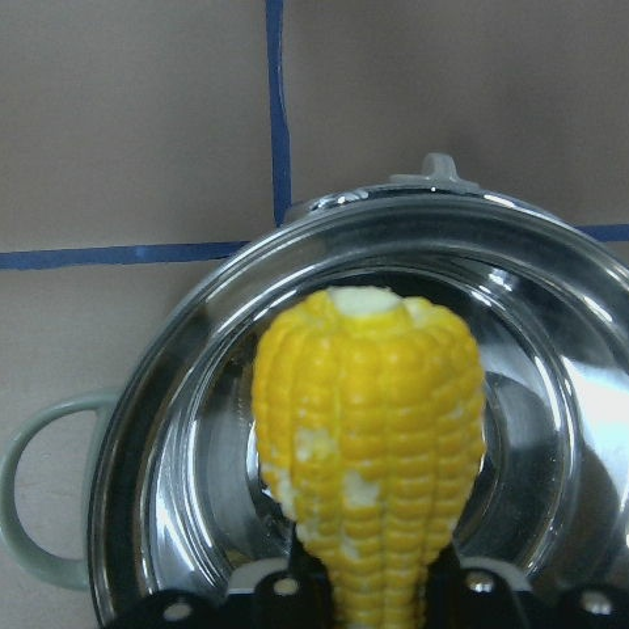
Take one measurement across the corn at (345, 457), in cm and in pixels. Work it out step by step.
True size ≈ 4.3 cm
Opposite edges: (260, 459), (481, 455)
Size in pixels = √((481 − 260)² + (459 − 455)²) = 221 px
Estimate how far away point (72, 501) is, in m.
0.34
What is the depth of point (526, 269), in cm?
22.6
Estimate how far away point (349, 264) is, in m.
0.22
